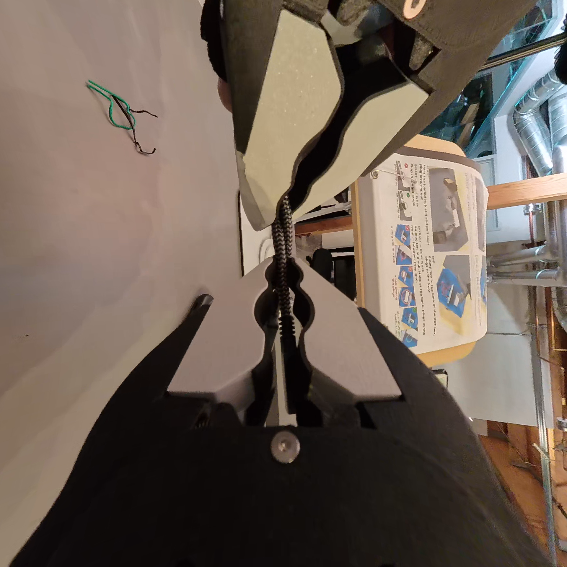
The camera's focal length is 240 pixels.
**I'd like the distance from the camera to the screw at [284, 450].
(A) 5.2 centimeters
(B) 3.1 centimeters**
A

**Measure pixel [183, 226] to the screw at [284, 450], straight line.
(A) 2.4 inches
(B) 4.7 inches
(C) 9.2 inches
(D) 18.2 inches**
C

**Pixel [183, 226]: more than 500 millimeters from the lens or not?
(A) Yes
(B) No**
B

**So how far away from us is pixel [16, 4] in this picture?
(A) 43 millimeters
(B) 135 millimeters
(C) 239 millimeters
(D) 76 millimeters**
B

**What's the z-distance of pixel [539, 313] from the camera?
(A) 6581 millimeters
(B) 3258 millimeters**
B

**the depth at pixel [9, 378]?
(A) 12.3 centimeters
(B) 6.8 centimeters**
A

